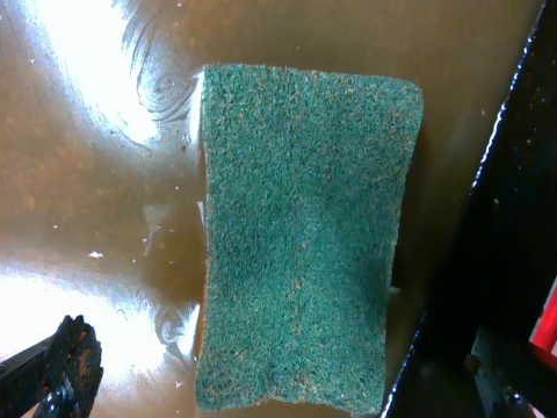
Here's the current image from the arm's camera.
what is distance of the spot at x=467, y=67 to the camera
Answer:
0.11 metres
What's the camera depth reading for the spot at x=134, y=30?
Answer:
0.11 metres
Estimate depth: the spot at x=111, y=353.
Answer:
0.13 metres
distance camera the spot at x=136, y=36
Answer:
0.11 metres
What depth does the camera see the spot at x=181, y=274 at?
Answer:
0.12 metres
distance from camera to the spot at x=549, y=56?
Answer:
0.10 metres
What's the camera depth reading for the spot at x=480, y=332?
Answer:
0.09 metres
